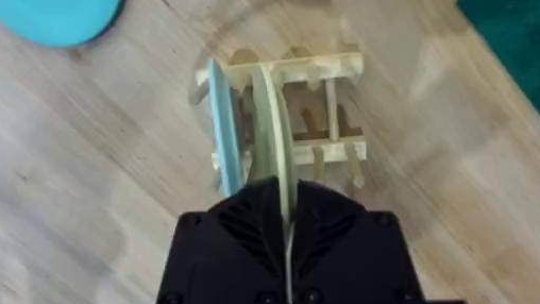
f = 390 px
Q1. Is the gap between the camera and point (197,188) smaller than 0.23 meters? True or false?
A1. False.

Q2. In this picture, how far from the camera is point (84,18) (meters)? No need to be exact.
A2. 0.30 meters.

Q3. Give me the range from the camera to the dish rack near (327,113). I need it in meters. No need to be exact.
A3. 0.31 meters.

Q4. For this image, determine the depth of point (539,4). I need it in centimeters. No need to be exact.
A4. 27 centimeters.

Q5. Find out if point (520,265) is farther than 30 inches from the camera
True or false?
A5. False.

